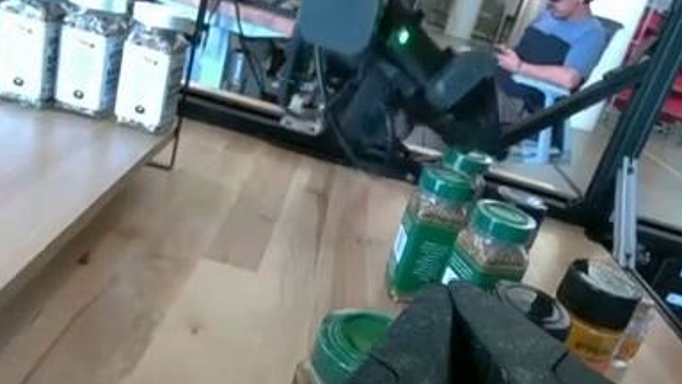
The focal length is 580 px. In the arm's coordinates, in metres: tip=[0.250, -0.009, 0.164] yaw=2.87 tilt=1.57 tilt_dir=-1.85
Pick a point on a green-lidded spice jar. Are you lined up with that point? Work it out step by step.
Green-lidded spice jar: pixel (434, 219)
Going straight down, the gripper lands: below the picture
Gap right in the picture ≈ 0.053 m
Gap up in the picture ≈ 0.320 m
Picture right, in the arm's axes = (cos(yaw), sin(yaw)) = (cos(2.87), sin(2.87)) = (-0.963, 0.268)
Picture up, in the arm's axes = (-sin(yaw), cos(yaw)) = (-0.268, -0.963)
Move = gap right × picture right + gap up × picture up = 0.053 × (-0.963, 0.268) + 0.320 × (-0.268, -0.963) = (-0.137, -0.294) m
Target = tip + move = (0.250, -0.009) + (-0.137, -0.294) = (0.113, -0.303) m
Distance to move = √((-0.137)² + (-0.294)²) = 0.324 m
Lined up (within 0.02 m)? 0.324 ≥ 0.02, so no
